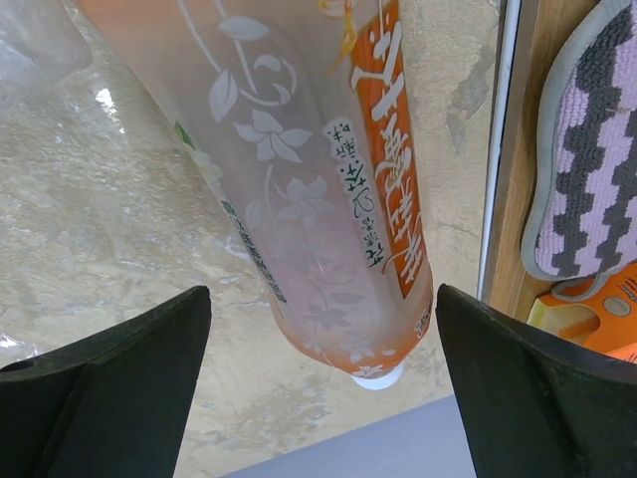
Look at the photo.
estimated 3D distance, the point at (x=459, y=51) to the point at (x=599, y=173) (cm): 7.4
the point at (x=262, y=434) z distance from camera (cm): 31.7
viewer distance to the point at (x=599, y=173) (cm): 15.3
depth of the point at (x=459, y=51) (cm): 13.8
the point at (x=405, y=68) camera range (cm): 13.8
additional distance the point at (x=172, y=323) beyond the point at (x=93, y=447) (cm): 3.8
the point at (x=37, y=425) to the point at (x=262, y=434) straight line (cm): 28.5
